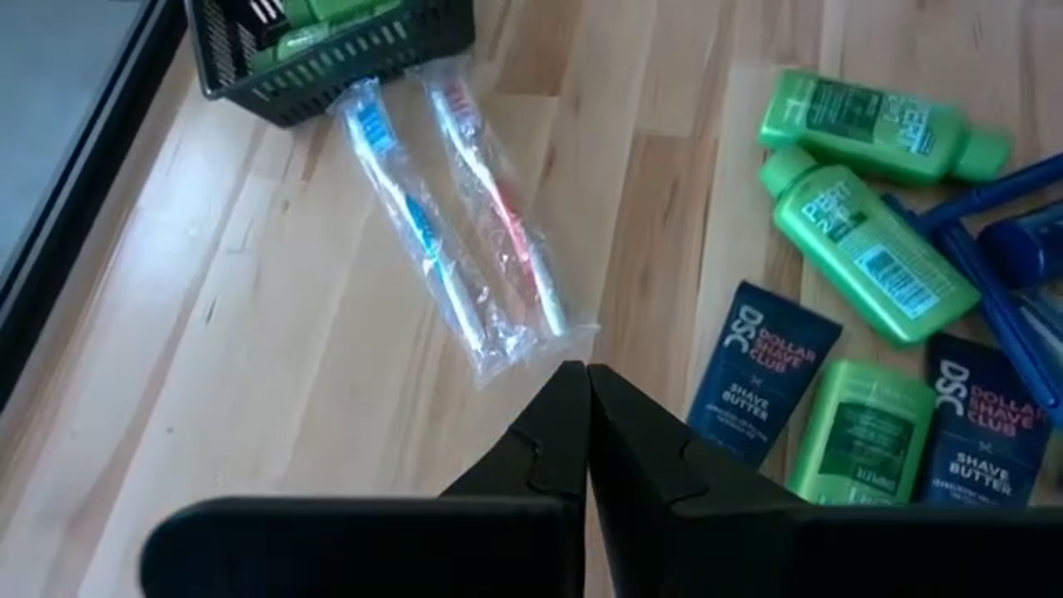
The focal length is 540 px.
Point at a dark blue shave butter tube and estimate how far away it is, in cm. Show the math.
Location: (776, 338)
Endpoints: (712, 354), (800, 398)
Size in pixels = sqrt((800 - 712)**2 + (398 - 354)**2) = 98 px
True size ~ 3.8 cm
Distance from the camera = focal length * true size / size in pixels = 540 * 3.8 / 98 = 20.9 cm
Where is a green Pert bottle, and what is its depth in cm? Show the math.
Location: (906, 140)
Endpoints: (876, 174), (897, 94)
Size in pixels = sqrt((897 - 876)**2 + (174 - 94)**2) = 83 px
True size ~ 3.6 cm
Distance from the camera = focal length * true size / size in pixels = 540 * 3.6 / 83 = 23.4 cm
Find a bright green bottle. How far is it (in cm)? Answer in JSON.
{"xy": [872, 412], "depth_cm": 19.7}
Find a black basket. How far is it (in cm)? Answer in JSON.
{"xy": [422, 32], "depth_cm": 29.3}
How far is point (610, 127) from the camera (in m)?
0.286
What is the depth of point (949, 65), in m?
0.263
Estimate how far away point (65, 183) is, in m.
0.323
